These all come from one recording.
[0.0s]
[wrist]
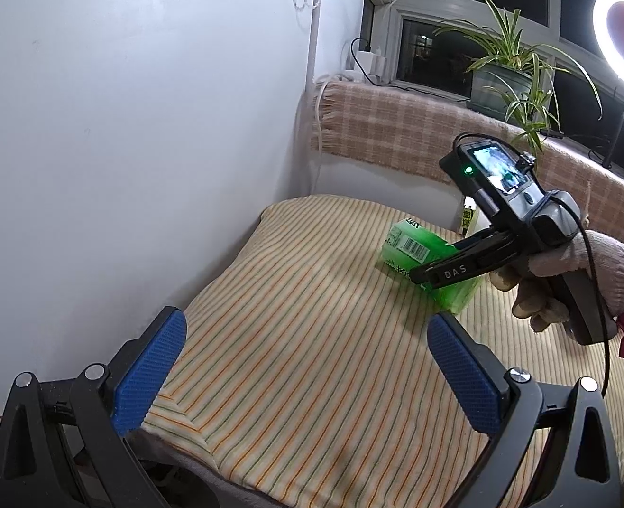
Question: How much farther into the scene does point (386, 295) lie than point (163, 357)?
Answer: Roughly 0.226 m.

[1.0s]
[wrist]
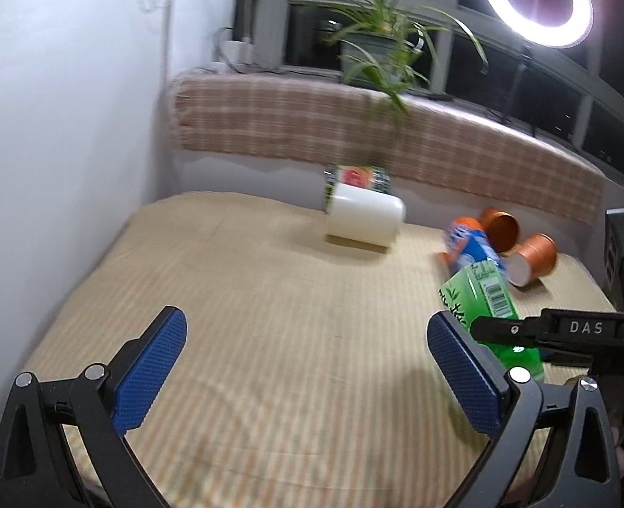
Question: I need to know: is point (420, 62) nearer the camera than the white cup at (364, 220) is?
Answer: no

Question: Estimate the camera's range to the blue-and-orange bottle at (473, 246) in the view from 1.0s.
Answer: I'd estimate 0.325 m.

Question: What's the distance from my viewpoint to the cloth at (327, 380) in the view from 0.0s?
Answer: The camera is 0.224 m from the cloth at (327, 380) in the view from 0.0s.

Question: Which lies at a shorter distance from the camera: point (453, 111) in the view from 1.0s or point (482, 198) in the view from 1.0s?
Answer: Point (453, 111) in the view from 1.0s is nearer.

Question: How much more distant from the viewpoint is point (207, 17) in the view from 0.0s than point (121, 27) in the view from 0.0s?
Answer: 0.075 m behind.

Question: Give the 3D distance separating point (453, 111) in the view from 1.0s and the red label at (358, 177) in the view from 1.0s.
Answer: Roughly 0.213 m.

